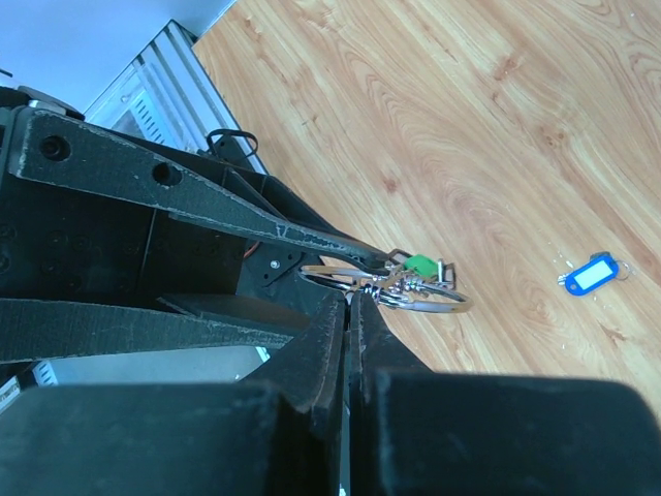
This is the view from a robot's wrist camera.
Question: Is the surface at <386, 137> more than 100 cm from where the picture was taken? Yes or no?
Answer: No.

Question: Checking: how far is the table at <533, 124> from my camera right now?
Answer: Estimated at 43.4 cm.

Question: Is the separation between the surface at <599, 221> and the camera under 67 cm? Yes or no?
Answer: Yes.

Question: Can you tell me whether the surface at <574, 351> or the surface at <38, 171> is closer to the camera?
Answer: The surface at <38, 171> is closer to the camera.

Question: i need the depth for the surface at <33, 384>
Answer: Around 69.8 cm.

